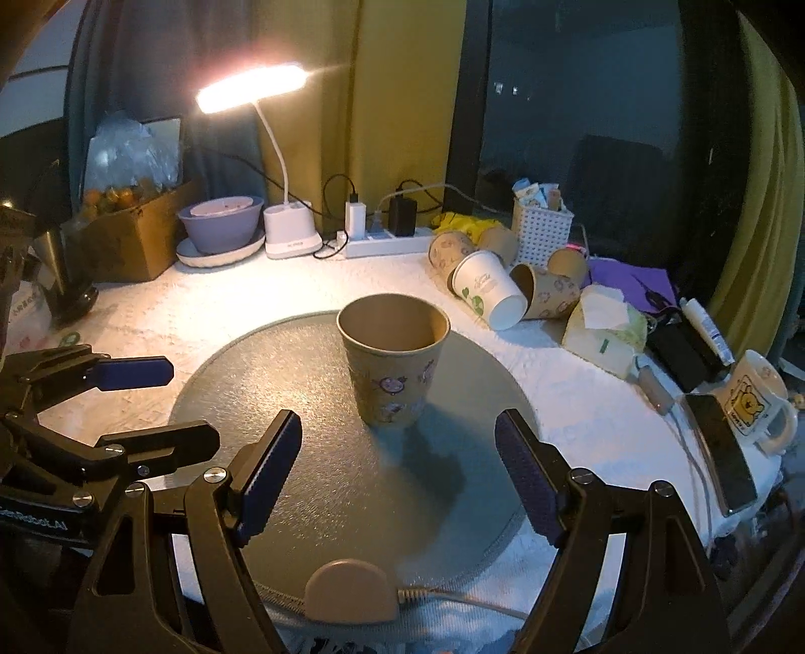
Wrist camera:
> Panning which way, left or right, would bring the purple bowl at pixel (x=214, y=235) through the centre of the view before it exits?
left
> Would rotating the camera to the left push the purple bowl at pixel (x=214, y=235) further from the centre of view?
no
